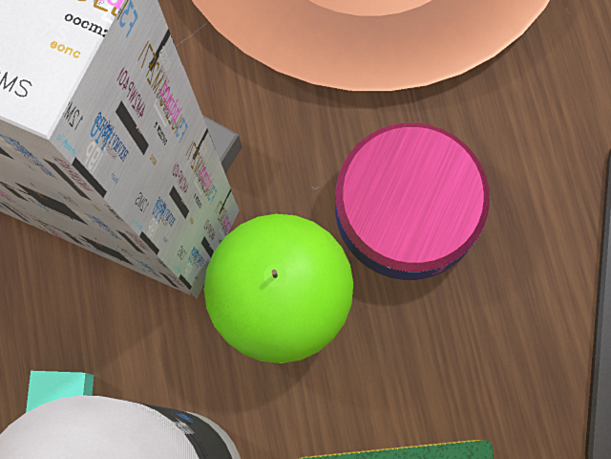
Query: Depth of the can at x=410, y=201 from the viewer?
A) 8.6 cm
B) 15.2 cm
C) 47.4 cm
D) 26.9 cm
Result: C)
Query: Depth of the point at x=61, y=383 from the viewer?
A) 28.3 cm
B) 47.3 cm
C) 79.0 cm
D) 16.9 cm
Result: B)
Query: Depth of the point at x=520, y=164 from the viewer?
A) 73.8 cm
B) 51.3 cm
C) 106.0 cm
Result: B)
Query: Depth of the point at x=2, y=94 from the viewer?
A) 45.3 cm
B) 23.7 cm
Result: B)
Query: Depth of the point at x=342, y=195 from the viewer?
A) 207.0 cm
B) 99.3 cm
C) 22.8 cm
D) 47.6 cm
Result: D)
